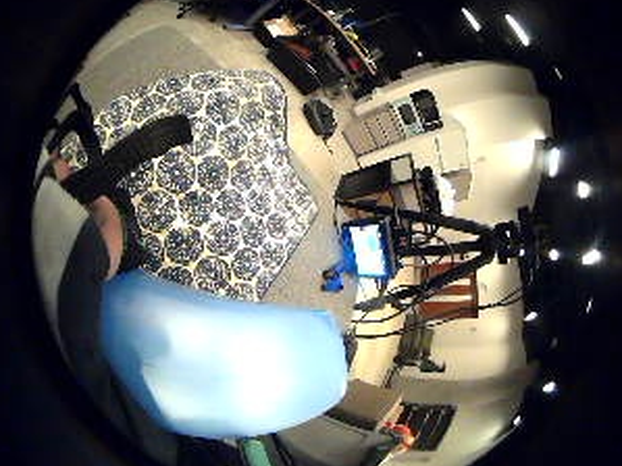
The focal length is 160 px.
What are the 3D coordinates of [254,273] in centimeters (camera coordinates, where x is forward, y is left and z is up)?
(19.1, 7.1, -5.2)

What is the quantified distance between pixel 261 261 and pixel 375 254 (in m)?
0.236

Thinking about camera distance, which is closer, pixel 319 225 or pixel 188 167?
pixel 188 167

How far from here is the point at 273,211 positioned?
8.76 inches

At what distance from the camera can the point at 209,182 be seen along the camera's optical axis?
0.481ft

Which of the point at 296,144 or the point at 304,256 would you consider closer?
the point at 304,256

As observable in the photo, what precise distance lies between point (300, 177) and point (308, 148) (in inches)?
42.70

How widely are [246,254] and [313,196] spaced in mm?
168

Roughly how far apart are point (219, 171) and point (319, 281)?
0.785ft

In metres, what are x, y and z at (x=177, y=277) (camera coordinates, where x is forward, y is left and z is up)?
(0.124, 0.133, -0.046)

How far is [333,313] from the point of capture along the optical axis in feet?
1.009

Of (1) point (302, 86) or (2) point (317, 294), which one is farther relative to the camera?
(1) point (302, 86)

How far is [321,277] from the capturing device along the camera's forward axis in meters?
0.293

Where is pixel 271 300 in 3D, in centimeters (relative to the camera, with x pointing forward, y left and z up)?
(21.0, 5.6, -9.6)

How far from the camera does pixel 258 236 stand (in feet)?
0.662

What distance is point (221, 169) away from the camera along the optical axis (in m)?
0.156

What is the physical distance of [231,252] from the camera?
17.2cm

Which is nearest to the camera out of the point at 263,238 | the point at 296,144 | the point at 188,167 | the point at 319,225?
the point at 188,167

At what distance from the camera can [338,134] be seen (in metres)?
1.555

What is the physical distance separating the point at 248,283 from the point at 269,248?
5.5 centimetres

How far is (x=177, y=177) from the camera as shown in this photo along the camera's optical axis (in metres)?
0.117

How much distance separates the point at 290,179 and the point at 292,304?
203 mm

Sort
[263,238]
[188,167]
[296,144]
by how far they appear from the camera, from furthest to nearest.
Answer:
[296,144] > [263,238] > [188,167]
